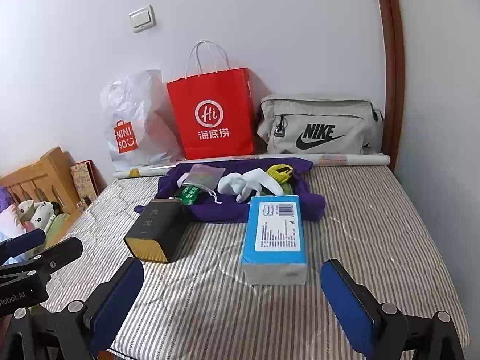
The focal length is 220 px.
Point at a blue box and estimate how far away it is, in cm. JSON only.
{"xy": [275, 237], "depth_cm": 32.0}
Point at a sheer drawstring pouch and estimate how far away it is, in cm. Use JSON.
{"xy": [202, 176], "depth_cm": 54.6}
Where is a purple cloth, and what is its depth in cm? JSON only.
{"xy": [224, 210], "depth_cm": 44.1}
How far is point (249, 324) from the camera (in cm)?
27.2
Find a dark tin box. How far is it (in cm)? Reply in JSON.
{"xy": [159, 232], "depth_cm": 36.5}
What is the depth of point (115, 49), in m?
0.598
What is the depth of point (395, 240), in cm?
33.7
